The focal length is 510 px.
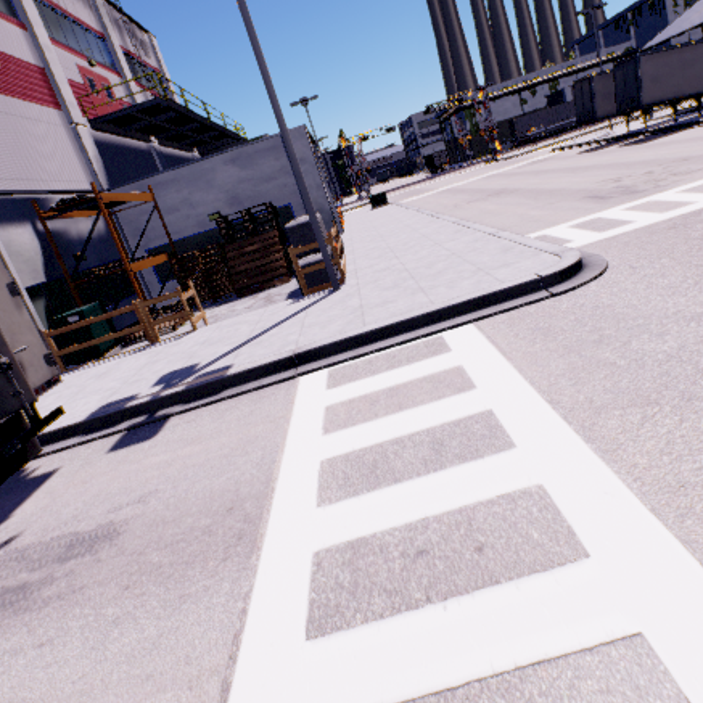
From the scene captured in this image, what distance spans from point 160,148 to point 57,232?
13.3 meters

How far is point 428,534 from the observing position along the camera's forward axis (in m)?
3.92

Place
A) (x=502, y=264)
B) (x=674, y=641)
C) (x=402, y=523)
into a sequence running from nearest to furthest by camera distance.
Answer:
1. (x=674, y=641)
2. (x=402, y=523)
3. (x=502, y=264)

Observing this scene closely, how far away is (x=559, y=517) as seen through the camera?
3639mm

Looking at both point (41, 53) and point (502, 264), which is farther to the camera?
point (41, 53)

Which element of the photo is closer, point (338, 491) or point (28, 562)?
point (338, 491)

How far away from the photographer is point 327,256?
12601 millimetres

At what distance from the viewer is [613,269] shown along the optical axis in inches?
329

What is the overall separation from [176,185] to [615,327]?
58.7ft

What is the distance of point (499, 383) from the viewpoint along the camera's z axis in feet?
19.2

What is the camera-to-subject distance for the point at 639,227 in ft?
34.0

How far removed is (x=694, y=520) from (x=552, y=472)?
1047mm

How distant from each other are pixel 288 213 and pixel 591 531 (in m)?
18.6

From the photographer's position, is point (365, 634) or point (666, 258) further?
point (666, 258)

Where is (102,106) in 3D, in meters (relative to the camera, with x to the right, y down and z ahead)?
(-10.73, -10.60, 22.08)

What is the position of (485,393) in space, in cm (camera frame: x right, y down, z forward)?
(150, 45, 574)

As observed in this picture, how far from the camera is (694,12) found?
123 feet

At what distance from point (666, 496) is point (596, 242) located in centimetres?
817

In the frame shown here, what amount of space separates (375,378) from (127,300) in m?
15.2

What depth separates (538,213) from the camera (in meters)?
16.0

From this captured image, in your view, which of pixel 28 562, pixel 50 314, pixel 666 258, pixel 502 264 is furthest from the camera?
pixel 50 314

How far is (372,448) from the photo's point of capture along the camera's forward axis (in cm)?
542

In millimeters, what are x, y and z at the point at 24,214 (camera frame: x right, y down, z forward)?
(-9303, -3947, 14869)
